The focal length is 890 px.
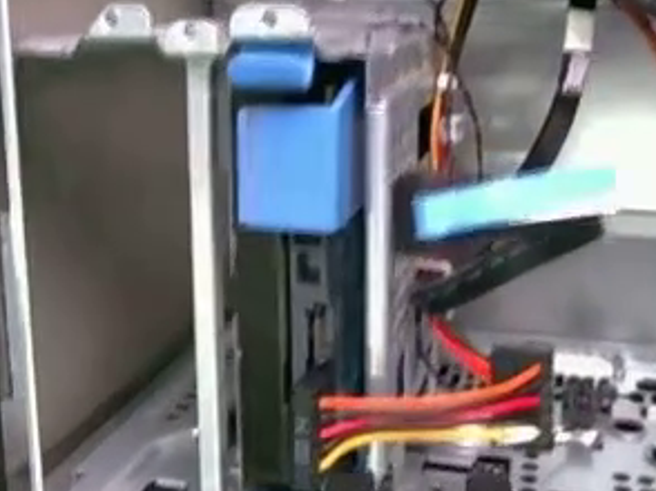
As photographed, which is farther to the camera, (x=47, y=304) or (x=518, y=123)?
(x=518, y=123)

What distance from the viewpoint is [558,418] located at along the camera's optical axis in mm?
302

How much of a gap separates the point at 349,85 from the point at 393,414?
7.3 centimetres

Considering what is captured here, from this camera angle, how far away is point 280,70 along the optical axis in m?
0.178

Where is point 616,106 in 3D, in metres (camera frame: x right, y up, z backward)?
(0.104, 0.050, -0.313)

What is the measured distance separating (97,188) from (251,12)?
0.112 m

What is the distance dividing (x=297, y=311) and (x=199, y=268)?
24 millimetres

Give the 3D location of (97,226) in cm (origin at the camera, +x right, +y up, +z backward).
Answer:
(-7.0, 0.6, -27.3)

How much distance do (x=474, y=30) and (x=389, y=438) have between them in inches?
6.65

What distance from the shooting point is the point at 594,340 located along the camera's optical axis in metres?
0.341

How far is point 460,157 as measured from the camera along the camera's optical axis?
302 mm

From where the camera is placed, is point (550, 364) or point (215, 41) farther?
point (550, 364)

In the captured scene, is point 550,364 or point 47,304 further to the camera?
point 47,304

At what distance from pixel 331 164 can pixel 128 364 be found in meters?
0.137

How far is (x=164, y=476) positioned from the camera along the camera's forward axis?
0.241 m

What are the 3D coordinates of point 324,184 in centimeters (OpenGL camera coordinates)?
(-0.1, 1.3, -18.8)

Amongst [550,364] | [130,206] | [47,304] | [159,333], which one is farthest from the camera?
[159,333]

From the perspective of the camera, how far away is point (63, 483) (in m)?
0.238

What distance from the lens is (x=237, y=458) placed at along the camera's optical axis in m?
0.220

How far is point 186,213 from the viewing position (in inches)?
13.25

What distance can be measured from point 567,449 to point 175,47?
18.2 cm

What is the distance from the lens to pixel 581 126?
1.044ft

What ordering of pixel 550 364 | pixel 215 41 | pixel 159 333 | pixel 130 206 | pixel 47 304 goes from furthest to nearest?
pixel 159 333 > pixel 130 206 > pixel 47 304 > pixel 550 364 > pixel 215 41
